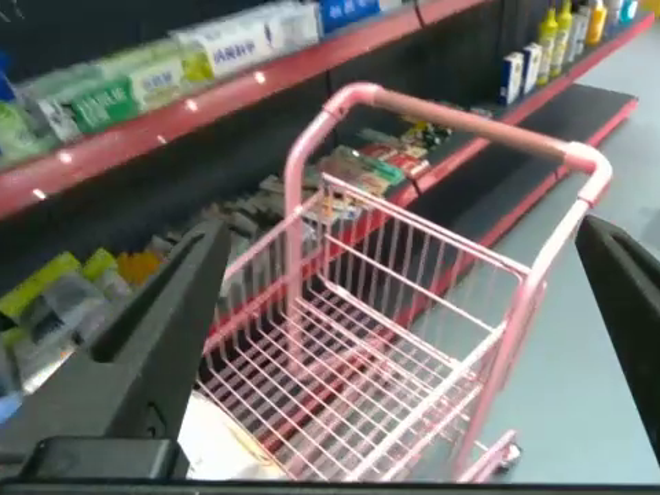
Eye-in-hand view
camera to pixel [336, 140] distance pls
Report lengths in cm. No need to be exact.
126
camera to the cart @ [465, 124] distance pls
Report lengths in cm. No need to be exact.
61
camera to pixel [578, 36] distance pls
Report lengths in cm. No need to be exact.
149
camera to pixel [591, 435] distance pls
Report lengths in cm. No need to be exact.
112
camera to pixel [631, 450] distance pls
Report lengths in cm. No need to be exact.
108
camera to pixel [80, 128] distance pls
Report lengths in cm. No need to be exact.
60
